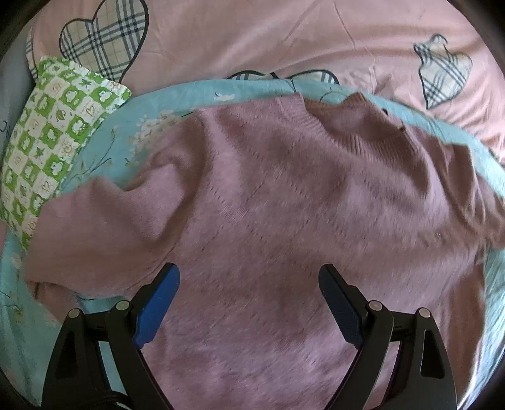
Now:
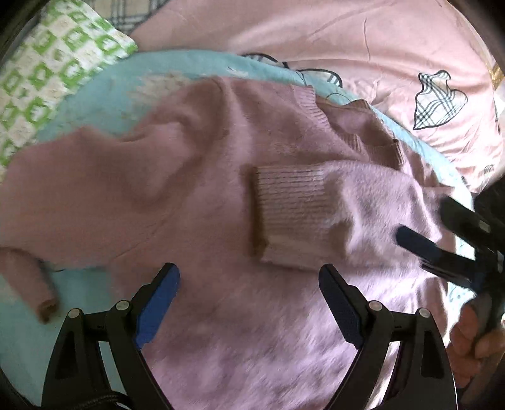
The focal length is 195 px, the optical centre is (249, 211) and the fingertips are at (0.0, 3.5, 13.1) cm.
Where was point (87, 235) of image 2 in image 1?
[107, 270]
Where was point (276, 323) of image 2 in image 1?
[268, 346]
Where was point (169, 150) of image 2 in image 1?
[165, 192]
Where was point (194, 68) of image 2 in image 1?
[183, 103]
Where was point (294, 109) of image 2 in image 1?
[280, 124]
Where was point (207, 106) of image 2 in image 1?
[193, 143]
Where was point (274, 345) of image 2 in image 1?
[268, 366]
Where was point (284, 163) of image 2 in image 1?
[275, 184]
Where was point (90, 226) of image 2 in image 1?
[109, 263]
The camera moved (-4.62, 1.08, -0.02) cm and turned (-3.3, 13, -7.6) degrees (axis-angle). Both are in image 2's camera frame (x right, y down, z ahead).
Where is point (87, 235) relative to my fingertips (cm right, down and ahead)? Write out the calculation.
In image 1: (107, 270)
Lens distortion: too large to triangulate
Estimated depth ~ 11.5 cm
Right of the camera ~ -12.9 cm
Down from the camera ~ 1.9 cm
From the fingertips = (right, down, depth) - fingertips = (-12.9, 1.9, 11.5) - (0.0, 3.5, 13.1) = (-12.9, -1.6, -1.6) cm
If I closed now, would that point be between the fingertips? no
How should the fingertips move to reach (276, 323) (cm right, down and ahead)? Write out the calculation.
In image 1: (268, 346)
Lens distortion: noticeable, but triangulation still works here
Without the rotation = (268, 346) rotated by (3.3, -13, 7.6) degrees = (207, 330)
Shift in x = 207 - 276 = -69 px
Pixels from centre = 207 - 249 = -42 px
Depth = (focal length * move right - pixels from centre * move ahead) / shift = (195 * (-4.62) - (-42) * (-0.02)) / (-69) = (-900.9 - 0.84) / (-69) = -901.74 / (-69) = 13.1 cm
Right of the camera ~ 2.1 cm
Down from the camera ~ 8.6 cm
From the fingertips = (right, down, depth) - fingertips = (2.1, 8.6, 13.1) - (0.0, 3.5, 13.1) = (2.1, 5.1, 0.0) cm
If I closed now, would that point be between the fingertips? no
